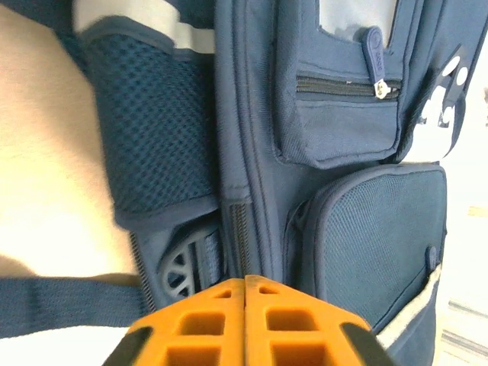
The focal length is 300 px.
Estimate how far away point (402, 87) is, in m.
0.20
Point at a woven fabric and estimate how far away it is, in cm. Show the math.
Position in the image: (155, 97)
Opposite edges: (147, 44), (172, 203)
Apparent size = √((172 - 147)² + (203 - 44)²) = 161 px
Real size ≈ 5.4 cm
Distance from the camera = focal length × real size / apparent size = 300 × 5.4 / 161 = 10.1 cm
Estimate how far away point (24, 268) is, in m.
0.13
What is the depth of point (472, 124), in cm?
61.2
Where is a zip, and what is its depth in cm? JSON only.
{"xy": [307, 84], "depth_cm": 13.3}
